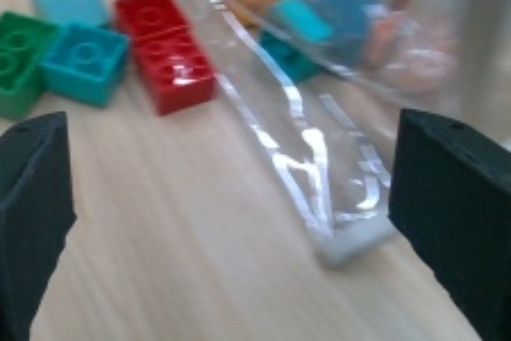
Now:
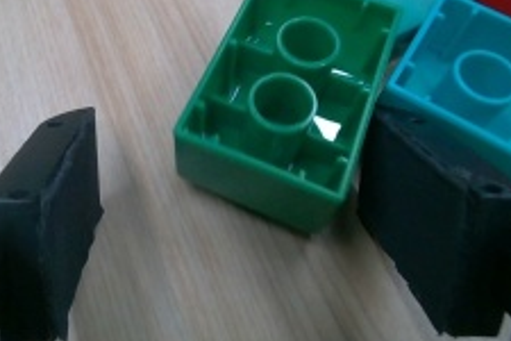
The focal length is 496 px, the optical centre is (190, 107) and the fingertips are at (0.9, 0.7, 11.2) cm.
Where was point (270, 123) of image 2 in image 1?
out of view
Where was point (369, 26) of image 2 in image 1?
[46, 32]
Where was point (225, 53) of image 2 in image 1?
out of view
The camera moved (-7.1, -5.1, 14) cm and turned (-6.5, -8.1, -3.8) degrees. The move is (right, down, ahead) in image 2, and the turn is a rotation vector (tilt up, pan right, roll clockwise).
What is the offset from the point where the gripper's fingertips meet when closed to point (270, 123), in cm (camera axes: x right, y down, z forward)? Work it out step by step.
In image 1: out of view, so can't triangulate
Estimated depth: about 8.7 cm
Right of the camera = (x - centre x) * depth / focal length = (270 - 190) * 8.7 / 496 = 1.4 cm
Down from the camera = (y - centre y) * depth / focal length = (123 - 107) * 8.7 / 496 = 0.3 cm
From the fingertips = (right, down, depth) - fingertips = (1.4, 0.3, 8.7) - (0.9, 0.7, 11.2) = (0.5, -0.4, -2.5) cm
Would closing now pinch that exact spot? maybe
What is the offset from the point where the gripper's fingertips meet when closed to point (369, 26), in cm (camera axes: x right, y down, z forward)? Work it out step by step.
In image 1: (46, 32)
Lens distortion: small
With the camera's turn undone = (46, 32) rotated by (6.5, 8.1, 3.8) degrees = (124, -31)
Disparity in x = 124 - 369 = -245 px
Pixels from centre = 124 - 190 = -66 px
Depth = (focal length * move right - pixels from centre * move ahead) / disparity = (496 * (-7.1) - (-66) * 14) / (-245) = (-3521.6 - (-924)) / (-245) = -2597.6 / (-245) = 10.6 cm
Right of the camera = (x - centre x) * depth / focal length = (369 - 190) * 10.6 / 496 = 3.8 cm
Down from the camera = (y - centre y) * depth / focal length = (26 - 107) * 10.6 / 496 = -1.7 cm
From the fingertips = (right, down, depth) - fingertips = (3.8, -1.7, 10.6) - (0.9, 0.7, 11.2) = (2.9, -2.4, -0.6) cm
Would closing now pinch that exact spot? no
